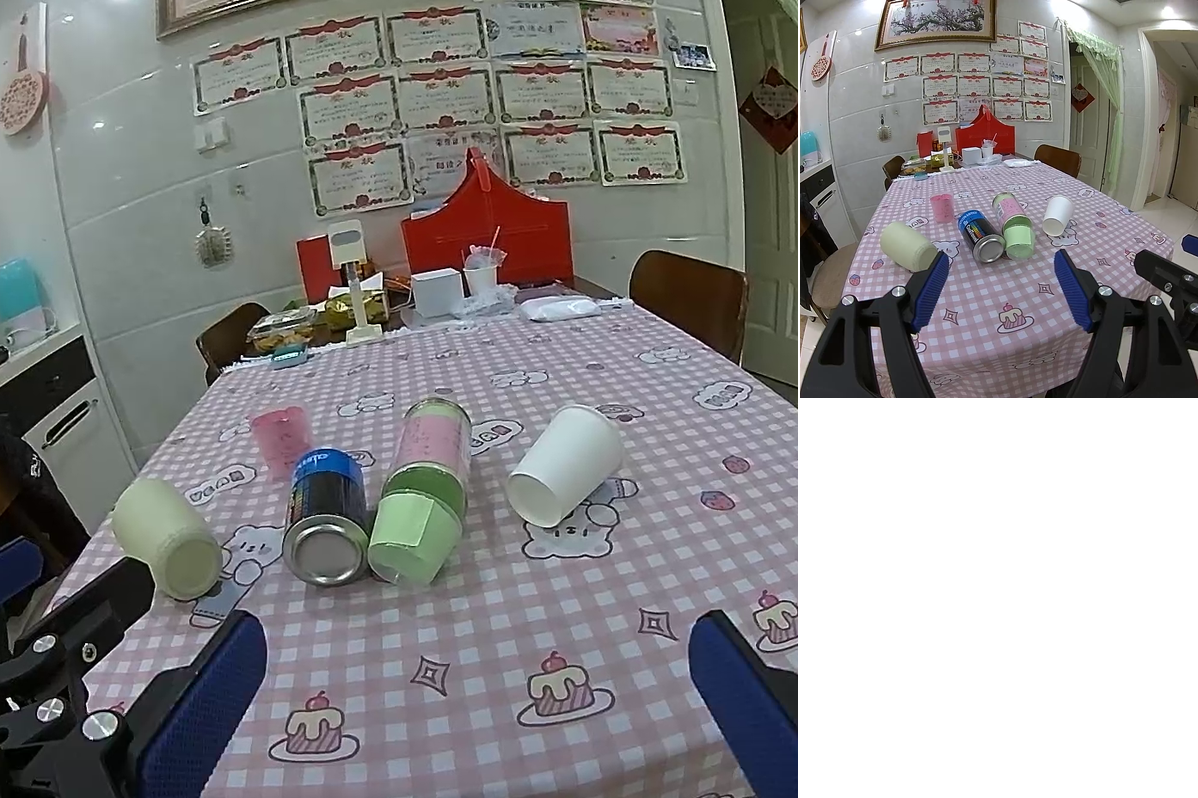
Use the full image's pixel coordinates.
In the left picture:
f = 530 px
- the white paper cup located at (566, 463) estimated length: 10.8 cm
- gripper opening for the white paper cup located at (566, 463): 6.0 cm
- depth to the white paper cup located at (566, 463): 40.5 cm
- distance between the green bottle located at (425, 490) and the tabletop located at (648, 630): 19.4 cm
- more distant of the green bottle located at (425, 490) / the tabletop located at (648, 630): The green bottle
